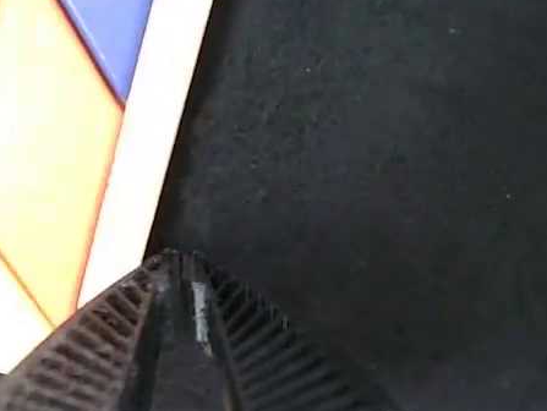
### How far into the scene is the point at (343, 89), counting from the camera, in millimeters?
112 millimeters.

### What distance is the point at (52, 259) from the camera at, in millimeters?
112 millimeters.

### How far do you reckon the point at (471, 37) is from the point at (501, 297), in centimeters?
5.7 centimeters.

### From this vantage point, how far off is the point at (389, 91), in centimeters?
11.3 centimeters.

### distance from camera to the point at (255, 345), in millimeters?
100 millimeters.

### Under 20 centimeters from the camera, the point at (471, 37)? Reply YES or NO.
YES.

